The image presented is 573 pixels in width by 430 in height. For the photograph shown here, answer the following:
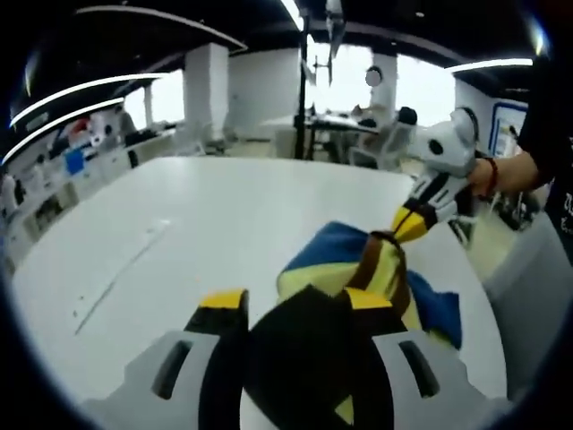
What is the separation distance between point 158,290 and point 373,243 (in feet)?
0.885

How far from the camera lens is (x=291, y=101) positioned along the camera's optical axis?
3.878m

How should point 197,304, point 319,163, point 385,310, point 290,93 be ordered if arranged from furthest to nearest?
1. point 290,93
2. point 319,163
3. point 197,304
4. point 385,310

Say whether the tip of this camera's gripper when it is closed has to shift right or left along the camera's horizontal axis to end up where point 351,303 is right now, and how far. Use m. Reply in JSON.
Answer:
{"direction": "right", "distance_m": 0.032}

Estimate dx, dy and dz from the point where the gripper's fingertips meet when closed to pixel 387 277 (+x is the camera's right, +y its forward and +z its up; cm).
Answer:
(9.1, 3.2, -1.3)

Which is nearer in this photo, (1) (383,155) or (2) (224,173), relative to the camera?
(2) (224,173)

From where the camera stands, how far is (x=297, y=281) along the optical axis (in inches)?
6.66

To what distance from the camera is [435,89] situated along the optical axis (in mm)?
2841

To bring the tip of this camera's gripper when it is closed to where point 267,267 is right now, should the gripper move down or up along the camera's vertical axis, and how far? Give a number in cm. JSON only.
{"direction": "down", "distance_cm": 2.3}

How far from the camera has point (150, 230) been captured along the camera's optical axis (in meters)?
0.287

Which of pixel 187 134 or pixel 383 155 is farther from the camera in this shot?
pixel 187 134

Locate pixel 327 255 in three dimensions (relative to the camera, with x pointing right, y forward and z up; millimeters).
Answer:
(35, 191, -47)

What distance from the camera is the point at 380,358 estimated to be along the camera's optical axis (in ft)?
0.138

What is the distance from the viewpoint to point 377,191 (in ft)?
1.478

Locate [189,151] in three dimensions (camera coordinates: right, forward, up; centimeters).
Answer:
(-133.2, 209.5, 75.0)

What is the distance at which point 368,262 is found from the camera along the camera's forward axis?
0.172 meters

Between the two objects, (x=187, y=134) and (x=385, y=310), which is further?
(x=187, y=134)

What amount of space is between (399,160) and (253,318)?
1880mm

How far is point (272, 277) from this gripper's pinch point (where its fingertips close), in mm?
107

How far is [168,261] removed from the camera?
0.756 feet

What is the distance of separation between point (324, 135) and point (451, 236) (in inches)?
75.27

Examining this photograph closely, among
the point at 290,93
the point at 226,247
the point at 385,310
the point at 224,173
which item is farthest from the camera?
the point at 290,93

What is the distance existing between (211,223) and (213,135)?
3.635 m

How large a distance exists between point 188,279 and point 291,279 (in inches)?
5.51

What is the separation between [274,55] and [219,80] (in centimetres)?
143.9

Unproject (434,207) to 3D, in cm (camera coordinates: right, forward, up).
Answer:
(16.9, 18.2, 0.4)

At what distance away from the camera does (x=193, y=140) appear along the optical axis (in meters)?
2.150
